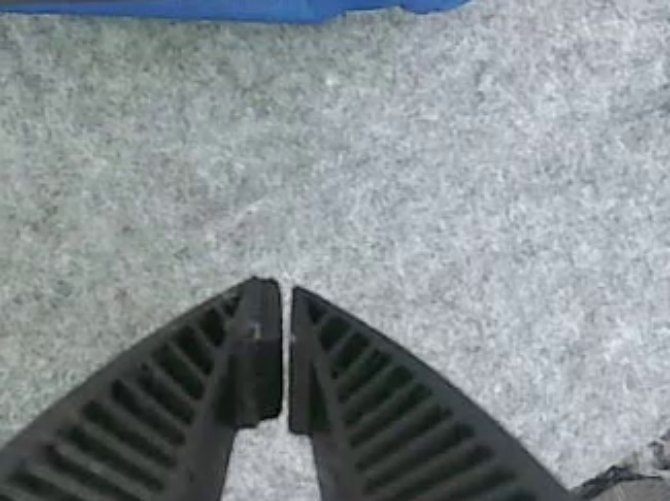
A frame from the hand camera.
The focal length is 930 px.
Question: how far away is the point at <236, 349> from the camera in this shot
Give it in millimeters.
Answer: 121 mm

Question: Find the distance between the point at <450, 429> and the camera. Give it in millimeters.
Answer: 103 mm

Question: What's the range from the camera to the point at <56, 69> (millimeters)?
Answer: 257 mm

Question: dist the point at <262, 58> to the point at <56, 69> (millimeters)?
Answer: 58 mm

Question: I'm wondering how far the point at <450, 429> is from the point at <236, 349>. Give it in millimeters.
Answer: 32 mm

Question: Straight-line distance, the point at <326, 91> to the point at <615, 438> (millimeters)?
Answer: 150 mm

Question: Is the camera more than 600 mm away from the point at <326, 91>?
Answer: no

